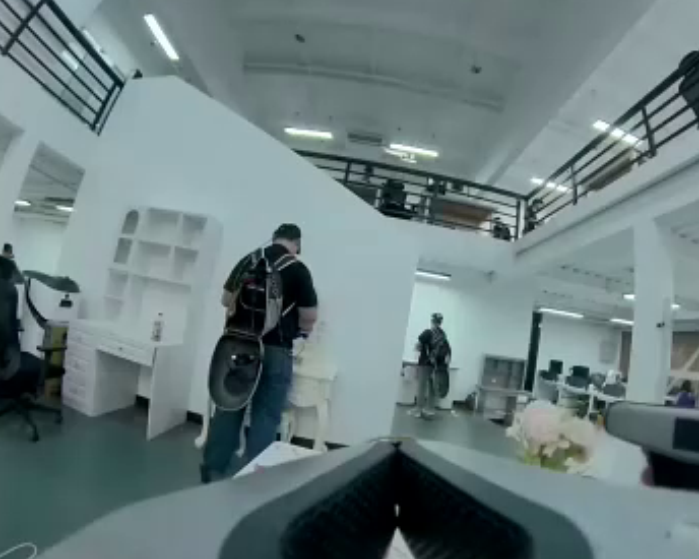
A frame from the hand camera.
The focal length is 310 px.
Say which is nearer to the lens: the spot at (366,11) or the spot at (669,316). spot at (669,316)
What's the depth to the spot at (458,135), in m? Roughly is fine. 6.3
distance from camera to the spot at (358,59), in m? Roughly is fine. 5.1
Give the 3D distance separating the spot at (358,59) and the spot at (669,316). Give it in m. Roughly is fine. 6.1
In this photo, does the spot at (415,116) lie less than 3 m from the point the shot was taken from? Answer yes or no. no
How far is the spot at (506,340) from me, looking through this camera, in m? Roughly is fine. 4.9
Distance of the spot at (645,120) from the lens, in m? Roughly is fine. 1.9
